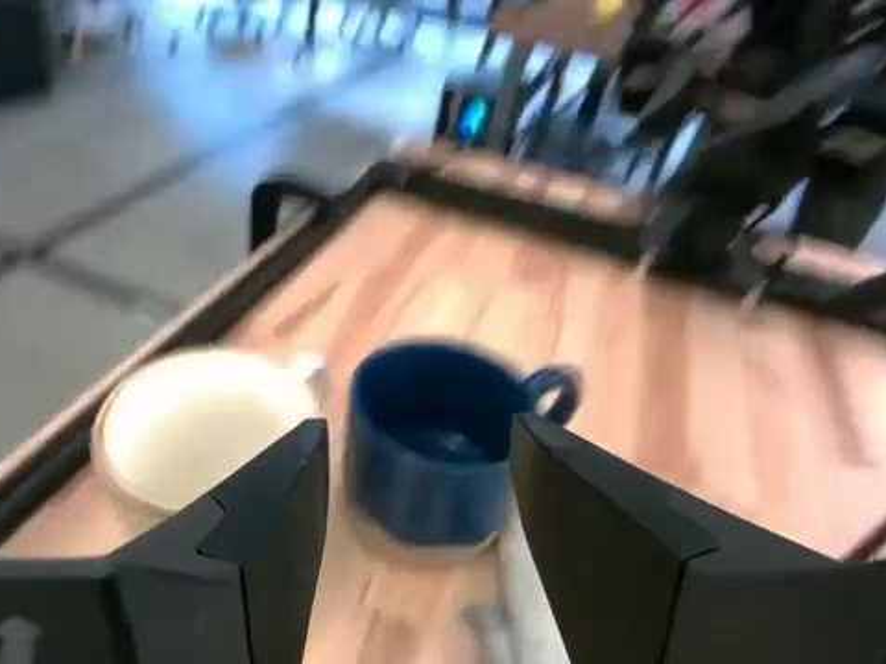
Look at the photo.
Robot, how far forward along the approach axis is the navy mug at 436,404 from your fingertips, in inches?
9.4 inches
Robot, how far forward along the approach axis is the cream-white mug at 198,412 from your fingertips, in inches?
5.1 inches
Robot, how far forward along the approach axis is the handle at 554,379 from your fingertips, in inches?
9.1 inches
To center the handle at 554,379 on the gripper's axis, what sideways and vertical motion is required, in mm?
104 millimeters to the right, 90 millimeters down
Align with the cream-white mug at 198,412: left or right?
Left
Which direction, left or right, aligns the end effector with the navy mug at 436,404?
Right
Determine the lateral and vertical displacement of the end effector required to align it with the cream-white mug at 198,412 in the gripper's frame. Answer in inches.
3.1 inches to the left, 2.4 inches down
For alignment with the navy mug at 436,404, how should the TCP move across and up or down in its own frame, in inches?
1.4 inches to the right, 4.3 inches down
